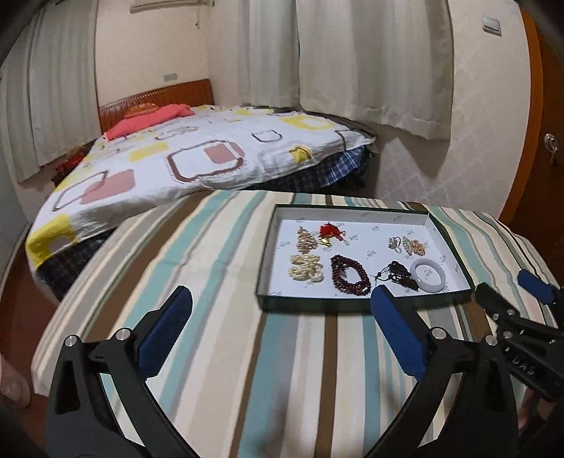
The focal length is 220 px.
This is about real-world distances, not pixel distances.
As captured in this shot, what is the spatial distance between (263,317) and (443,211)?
1.799ft

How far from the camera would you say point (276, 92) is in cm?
118.1

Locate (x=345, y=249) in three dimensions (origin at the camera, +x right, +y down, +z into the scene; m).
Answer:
(0.109, 0.037, 0.360)

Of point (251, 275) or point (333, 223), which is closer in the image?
point (251, 275)

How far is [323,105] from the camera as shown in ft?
3.388

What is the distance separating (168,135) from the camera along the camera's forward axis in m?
0.977

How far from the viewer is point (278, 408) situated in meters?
0.167

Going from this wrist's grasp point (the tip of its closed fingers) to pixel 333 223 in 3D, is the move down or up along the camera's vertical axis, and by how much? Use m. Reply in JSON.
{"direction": "up", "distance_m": 0.042}

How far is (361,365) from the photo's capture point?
20.1 centimetres

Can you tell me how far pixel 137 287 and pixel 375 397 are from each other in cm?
37.5

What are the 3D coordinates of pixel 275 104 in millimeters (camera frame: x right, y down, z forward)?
(-45, -799, 1248)

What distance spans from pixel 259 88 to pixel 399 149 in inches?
40.23

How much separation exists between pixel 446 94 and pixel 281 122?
783mm

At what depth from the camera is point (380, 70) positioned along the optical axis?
70.3cm

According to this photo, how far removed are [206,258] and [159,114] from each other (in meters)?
1.987

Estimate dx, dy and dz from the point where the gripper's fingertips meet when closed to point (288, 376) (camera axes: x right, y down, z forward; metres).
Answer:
(0.007, 0.129, 0.067)

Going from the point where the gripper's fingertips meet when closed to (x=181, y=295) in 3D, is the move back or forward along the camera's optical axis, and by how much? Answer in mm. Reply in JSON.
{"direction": "back", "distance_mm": 31}

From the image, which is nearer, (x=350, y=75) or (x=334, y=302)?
(x=334, y=302)

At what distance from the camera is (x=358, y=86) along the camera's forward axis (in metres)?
0.778

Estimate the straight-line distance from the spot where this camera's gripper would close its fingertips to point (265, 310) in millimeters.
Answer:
160

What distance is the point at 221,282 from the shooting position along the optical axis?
0.308 m

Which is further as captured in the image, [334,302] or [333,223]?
[333,223]

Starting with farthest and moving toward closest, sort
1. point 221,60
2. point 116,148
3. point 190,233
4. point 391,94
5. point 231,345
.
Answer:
point 221,60 > point 116,148 > point 391,94 > point 190,233 > point 231,345

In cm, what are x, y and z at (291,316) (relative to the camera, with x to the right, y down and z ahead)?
(1.2, 11.4, 26.3)

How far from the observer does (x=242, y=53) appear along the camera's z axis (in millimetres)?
1306

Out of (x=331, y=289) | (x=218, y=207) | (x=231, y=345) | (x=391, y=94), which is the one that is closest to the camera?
(x=231, y=345)

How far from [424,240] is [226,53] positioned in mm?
2451
